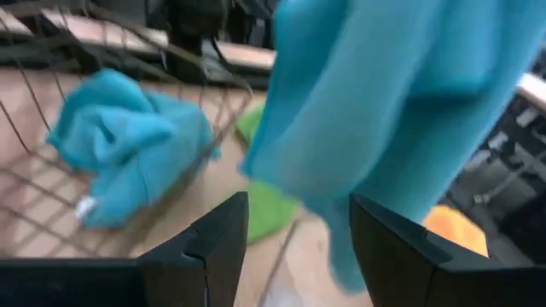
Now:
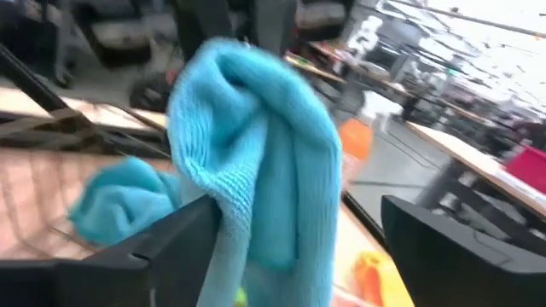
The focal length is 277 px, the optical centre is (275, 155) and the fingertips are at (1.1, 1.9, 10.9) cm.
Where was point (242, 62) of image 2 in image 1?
out of view
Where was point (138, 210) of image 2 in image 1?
[117, 132]
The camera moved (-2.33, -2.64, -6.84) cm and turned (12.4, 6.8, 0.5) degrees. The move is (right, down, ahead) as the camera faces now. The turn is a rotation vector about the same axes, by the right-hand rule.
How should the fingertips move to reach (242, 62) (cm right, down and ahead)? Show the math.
In image 1: out of view, so can't triangulate
Depth ≈ 10.9 cm
Right of the camera = (x - centre x) × depth / focal length = (242 - 275) × 10.9 / 277 = -1.3 cm
Down from the camera = (y - centre y) × depth / focal length = (62 - 155) × 10.9 / 277 = -3.7 cm
Offset = (right, down, depth) - fingertips = (-1.3, -3.7, 10.9) - (1.1, 1.9, 10.9) = (-2.4, -5.6, 0.0) cm
Would the fingertips close on that exact spot? no
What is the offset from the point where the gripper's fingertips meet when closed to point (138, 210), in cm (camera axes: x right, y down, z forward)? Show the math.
In image 1: (117, 132)
Lens distortion: small
Without the rotation = (117, 132) rotated by (-12.4, -6.8, -0.5) degrees = (69, 195)
Disparity in x = 69 - 138 = -69 px
Pixels from centre = 69 - 275 = -206 px
Depth = (focal length × move right - pixels from centre × move ahead) / disparity = (277 × (-2.33) - (-206) × (-6.84)) / (-69) = (-645.41 - 1409.04) / (-69) = -2054.45 / (-69) = 29.8 cm
Right of the camera = (x - centre x) × depth / focal length = (138 - 275) × 29.8 / 277 = -14.7 cm
Down from the camera = (y - centre y) × depth / focal length = (210 - 155) × 29.8 / 277 = 5.9 cm
Offset = (right, down, depth) - fingertips = (-14.7, 5.9, 29.8) - (1.1, 1.9, 10.9) = (-15.8, 4.0, 18.9) cm
Would the fingertips close on that exact spot? no
